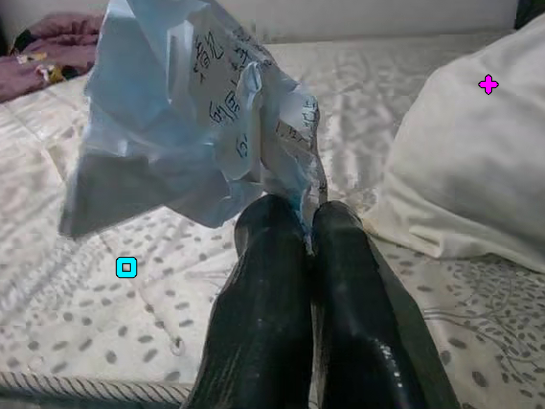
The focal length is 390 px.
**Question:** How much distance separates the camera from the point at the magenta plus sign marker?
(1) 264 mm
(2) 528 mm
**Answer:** (1) 264 mm

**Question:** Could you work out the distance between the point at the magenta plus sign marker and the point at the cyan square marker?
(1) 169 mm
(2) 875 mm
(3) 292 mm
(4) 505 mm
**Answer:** (3) 292 mm

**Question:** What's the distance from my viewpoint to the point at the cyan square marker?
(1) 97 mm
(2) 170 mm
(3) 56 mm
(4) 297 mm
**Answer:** (4) 297 mm

